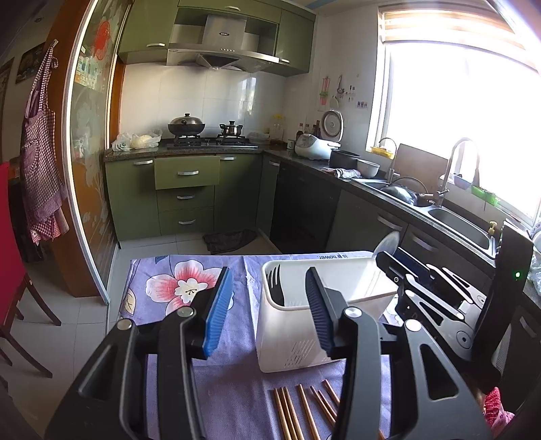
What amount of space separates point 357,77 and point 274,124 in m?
1.077

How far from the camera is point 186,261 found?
427 mm

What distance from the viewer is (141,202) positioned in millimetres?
1383

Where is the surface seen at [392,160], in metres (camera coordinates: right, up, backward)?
(0.841, 0.418, -1.182)

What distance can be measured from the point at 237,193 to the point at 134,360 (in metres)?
1.723

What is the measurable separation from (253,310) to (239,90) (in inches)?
85.13

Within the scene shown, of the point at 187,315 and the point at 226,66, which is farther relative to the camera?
the point at 226,66

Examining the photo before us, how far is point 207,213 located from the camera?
5.591 ft

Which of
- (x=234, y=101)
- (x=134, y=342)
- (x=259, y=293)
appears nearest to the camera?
(x=134, y=342)

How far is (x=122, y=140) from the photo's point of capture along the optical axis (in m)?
1.283

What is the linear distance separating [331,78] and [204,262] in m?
1.928

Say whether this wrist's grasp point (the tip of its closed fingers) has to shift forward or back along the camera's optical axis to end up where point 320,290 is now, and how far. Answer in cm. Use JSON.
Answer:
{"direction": "back", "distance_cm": 3.4}

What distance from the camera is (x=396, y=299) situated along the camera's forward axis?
0.377m

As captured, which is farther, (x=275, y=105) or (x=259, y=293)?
(x=275, y=105)

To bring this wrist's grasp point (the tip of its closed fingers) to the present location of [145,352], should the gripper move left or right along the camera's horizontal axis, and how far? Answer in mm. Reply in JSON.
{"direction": "left", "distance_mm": 50}

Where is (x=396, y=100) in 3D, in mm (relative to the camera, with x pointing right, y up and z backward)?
(993, 946, -1184)

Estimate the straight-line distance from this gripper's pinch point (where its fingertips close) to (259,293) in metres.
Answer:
0.265

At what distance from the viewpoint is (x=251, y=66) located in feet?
5.172

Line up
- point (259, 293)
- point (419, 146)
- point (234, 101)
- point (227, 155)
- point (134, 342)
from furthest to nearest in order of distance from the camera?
1. point (234, 101)
2. point (227, 155)
3. point (419, 146)
4. point (259, 293)
5. point (134, 342)

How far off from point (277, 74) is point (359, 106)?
44.18 inches

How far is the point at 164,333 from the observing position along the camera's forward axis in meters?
0.063

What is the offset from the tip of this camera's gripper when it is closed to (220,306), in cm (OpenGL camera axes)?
(-2.3, -0.6, 3.8)

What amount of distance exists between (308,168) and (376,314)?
1.095 m

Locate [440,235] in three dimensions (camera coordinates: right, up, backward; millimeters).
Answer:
(619, -46, -558)

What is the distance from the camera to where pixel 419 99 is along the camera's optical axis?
1003mm

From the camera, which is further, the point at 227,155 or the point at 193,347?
the point at 227,155

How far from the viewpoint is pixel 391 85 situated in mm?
1167
